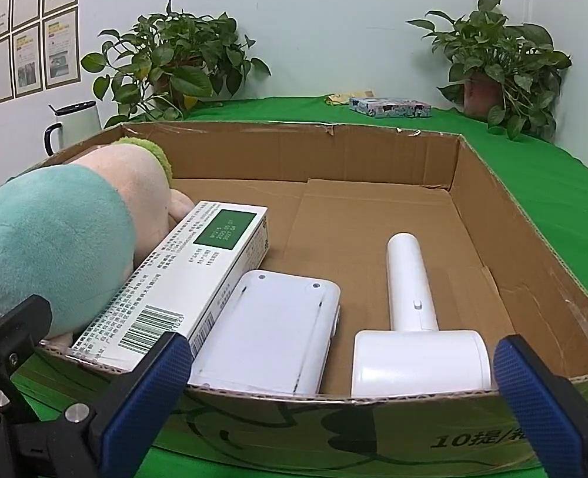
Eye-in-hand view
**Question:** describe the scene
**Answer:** An open cardboard box sits on a covered table, holding a plush toy, a printed carton with a barcode, a flat white case-like object and a white T-shaped device. Two gripper fingers show at the lower left and right edges. Behind the box are two leafy potted plants, a mug and some framed papers on the wall.

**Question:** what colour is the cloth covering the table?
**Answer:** The tablecloth is green.

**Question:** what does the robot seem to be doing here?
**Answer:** Probably picking items from, or placing them into, a cardboard box.

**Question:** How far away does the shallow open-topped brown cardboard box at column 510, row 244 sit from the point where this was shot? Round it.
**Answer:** roughly 0.25 m

